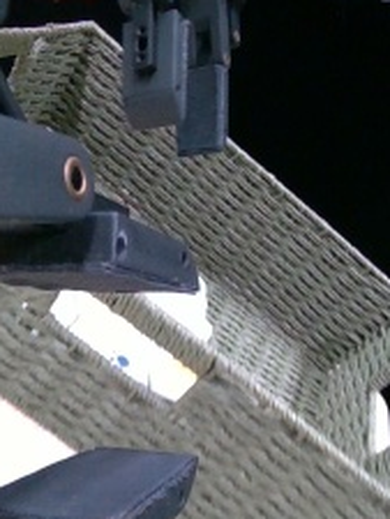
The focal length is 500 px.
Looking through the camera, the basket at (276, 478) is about 26 centimeters away.
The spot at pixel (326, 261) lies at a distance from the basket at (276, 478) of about 25 centimeters.
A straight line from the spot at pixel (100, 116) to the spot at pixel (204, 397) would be 31 centimeters long.
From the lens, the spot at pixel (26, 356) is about 27 centimeters away.
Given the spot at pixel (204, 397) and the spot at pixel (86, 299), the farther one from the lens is the spot at pixel (86, 299).
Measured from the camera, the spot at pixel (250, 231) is 48 centimeters away.
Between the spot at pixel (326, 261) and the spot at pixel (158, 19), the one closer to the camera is the spot at pixel (158, 19).
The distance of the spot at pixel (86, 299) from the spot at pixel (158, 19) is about 21 centimeters.
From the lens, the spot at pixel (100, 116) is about 47 centimeters away.
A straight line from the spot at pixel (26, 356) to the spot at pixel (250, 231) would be 26 centimeters long.
